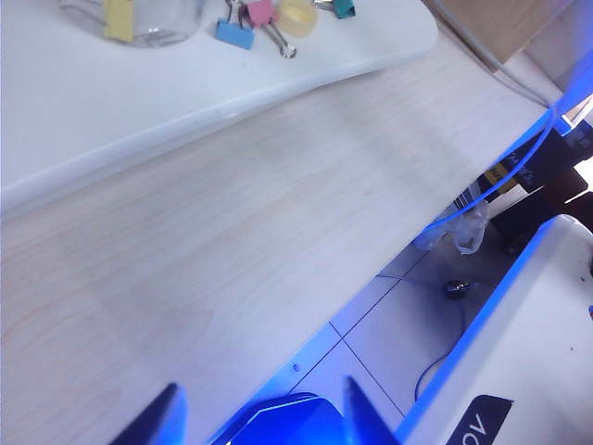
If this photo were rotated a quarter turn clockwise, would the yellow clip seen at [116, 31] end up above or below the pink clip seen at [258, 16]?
Above

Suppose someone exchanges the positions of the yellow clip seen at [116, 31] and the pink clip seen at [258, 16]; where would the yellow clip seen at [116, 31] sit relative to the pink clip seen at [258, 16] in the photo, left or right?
Right

